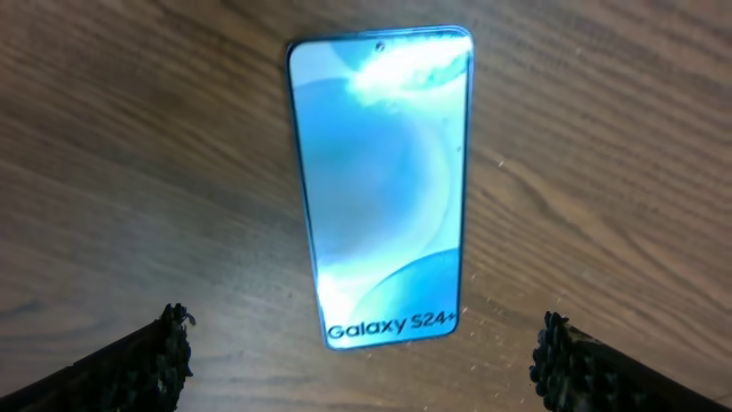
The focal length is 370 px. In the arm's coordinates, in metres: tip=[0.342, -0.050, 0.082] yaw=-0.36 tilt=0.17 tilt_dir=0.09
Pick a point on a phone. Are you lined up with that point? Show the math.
Phone: pixel (380, 81)
Where the gripper would land: (337, 214)
Error right in the picture ≈ 0.019 m
Error up in the picture ≈ 0.058 m
Picture right, in the arm's axes = (cos(yaw), sin(yaw)) = (cos(-0.36), sin(-0.36)) = (0.936, -0.352)
Picture up, in the arm's axes = (-sin(yaw), cos(yaw)) = (0.352, 0.936)
Move = error right × picture right + error up × picture up = 0.019 × (0.936, -0.352) + 0.058 × (0.352, 0.936) = (0.038, 0.048) m
New position = tip + move = (0.342, -0.050) + (0.038, 0.048) = (0.380, -0.002) m
Length of the move = √(0.038² + 0.048²) = 0.061 m
Lined up (within 0.02 m)? 0.061 ≥ 0.02, so no
